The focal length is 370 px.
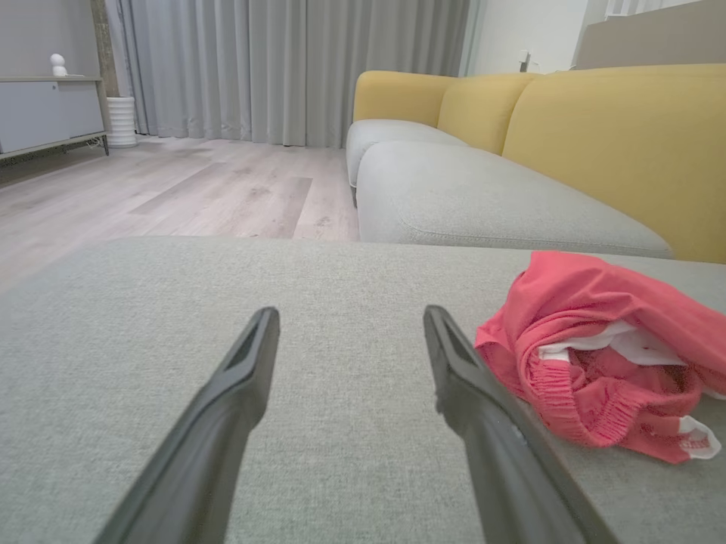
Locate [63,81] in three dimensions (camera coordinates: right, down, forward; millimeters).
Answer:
(-1738, -1109, 2054)

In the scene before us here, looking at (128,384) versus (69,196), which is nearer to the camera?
(128,384)

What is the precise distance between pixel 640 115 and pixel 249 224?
52.90 inches

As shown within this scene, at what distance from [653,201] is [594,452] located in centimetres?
85.4

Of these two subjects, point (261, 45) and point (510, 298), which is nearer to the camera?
point (510, 298)

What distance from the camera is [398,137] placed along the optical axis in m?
1.724

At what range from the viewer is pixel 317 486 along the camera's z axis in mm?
174

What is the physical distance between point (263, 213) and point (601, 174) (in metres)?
1.294

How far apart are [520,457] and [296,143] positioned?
387.6 centimetres

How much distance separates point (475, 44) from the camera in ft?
10.089

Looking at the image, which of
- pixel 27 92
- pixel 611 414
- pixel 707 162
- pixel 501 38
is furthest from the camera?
pixel 501 38

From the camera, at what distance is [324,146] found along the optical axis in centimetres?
371.0

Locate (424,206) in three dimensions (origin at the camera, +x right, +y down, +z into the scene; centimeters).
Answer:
(12.0, -12.8, 74.0)

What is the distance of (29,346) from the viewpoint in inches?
9.72

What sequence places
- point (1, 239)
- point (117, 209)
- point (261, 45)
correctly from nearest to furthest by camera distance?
1. point (1, 239)
2. point (117, 209)
3. point (261, 45)

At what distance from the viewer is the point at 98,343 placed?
0.824 ft

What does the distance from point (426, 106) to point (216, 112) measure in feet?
6.622

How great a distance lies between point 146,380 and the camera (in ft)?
0.731

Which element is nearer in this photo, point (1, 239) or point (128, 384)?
point (128, 384)

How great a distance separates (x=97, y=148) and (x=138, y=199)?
1.575m

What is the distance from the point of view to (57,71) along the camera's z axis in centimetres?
229.1

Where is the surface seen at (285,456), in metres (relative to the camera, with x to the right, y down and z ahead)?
(-0.040, 0.096, 0.186)

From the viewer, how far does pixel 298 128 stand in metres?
3.604
